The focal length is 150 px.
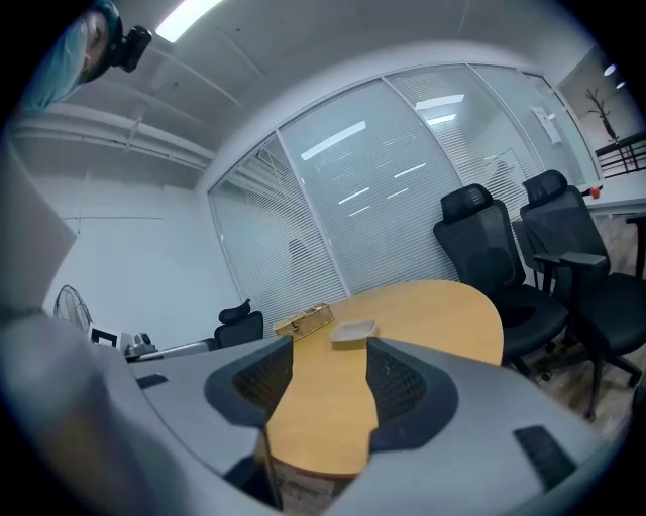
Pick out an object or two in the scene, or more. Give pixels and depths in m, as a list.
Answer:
- tray [353, 332]: 0.525 m

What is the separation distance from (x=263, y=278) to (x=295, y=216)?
0.655 metres

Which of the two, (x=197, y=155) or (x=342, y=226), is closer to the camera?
(x=342, y=226)

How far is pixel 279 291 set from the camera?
133.9 cm

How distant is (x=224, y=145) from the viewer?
1384 millimetres

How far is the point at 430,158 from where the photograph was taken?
2.802ft

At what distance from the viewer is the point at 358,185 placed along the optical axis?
1.040m

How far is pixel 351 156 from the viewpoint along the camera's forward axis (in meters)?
1.025

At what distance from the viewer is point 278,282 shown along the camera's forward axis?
133.1 cm

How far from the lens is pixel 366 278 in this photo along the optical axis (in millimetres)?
1101

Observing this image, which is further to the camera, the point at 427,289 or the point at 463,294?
the point at 427,289

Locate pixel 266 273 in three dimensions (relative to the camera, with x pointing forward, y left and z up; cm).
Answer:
(136.0, 53.5, -13.8)

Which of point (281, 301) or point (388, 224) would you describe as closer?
point (388, 224)

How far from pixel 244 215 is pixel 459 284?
1.711 meters

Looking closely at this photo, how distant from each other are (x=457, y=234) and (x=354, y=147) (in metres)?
0.959

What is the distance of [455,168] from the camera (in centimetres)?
80.2

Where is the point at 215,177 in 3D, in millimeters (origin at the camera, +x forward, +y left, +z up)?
(1459, 1297, 966)

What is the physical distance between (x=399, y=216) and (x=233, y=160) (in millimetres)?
1724
